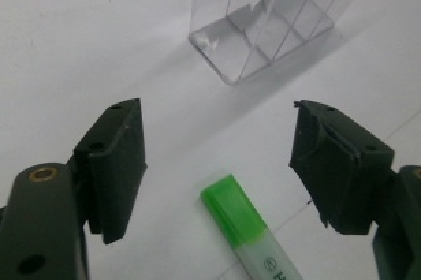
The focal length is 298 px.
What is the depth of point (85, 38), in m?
0.225
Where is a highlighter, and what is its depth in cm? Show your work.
Pixel: (259, 250)
Opposite edges: (243, 265), (277, 243)
Span in pixels = √((277 − 243)² + (265 − 243)²) = 40 px
Physical span ≈ 2.4 cm
Depth = focal length × physical span ÷ span in pixels = 298 × 2.4 ÷ 40 = 17.9 cm
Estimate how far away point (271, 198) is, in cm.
19.6
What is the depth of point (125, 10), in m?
0.242
